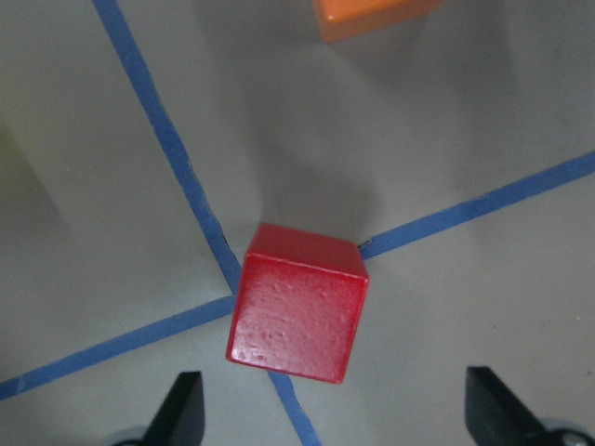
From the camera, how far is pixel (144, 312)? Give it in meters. 0.224 meters
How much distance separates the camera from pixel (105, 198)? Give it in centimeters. 21.0 centimeters
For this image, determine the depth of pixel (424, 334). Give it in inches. 8.8 inches
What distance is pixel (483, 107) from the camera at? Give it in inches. 7.7 inches
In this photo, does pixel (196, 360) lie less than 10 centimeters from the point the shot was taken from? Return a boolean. false
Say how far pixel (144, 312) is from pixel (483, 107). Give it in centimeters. 19.5 centimeters
